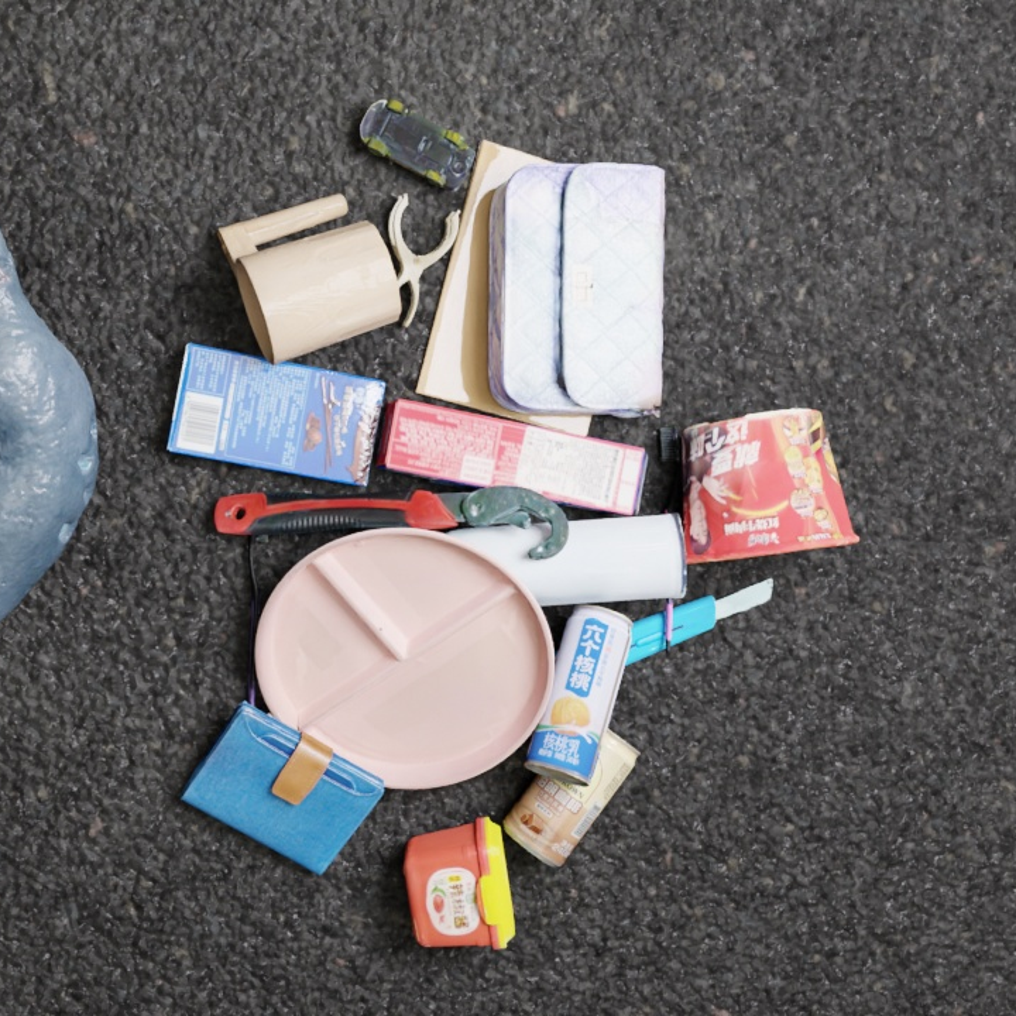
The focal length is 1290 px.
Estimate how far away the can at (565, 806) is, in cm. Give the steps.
Edge pixels: (617, 734), (528, 852)
True span ≈ 12.0 cm
Span in pixels = sqrt((617 - 528)^2 + (852 - 734)^2) = 148 px
Depth = focal length * true span / span in pixels = 1290 * 12.0 / 148 = 104.6 cm
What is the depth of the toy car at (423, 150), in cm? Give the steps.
Edge pixels: (363, 115), (470, 169)
True span ≈ 9.3 cm
Span in pixels = sqrt((470 - 363)^2 + (169 - 115)^2) = 120 px
Depth = focal length * true span / span in pixels = 1290 * 9.3 / 120 = 100.0 cm
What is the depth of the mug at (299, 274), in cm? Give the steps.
Edge pixels: (242, 299), (387, 246)
True span ≈ 11.7 cm
Span in pixels = sqrt((387 - 242)^2 + (299 - 246)^2) = 154 px
Depth = focal length * true span / span in pixels = 1290 * 11.7 / 154 = 98.0 cm
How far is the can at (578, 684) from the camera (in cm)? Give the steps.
Edge pixels: (607, 608), (555, 779)
True span ≈ 14.0 cm
Span in pixels = sqrt((607 - 555)^2 + (779 - 608)^2) = 179 px
Depth = focal length * true span / span in pixels = 1290 * 14.0 / 179 = 100.9 cm
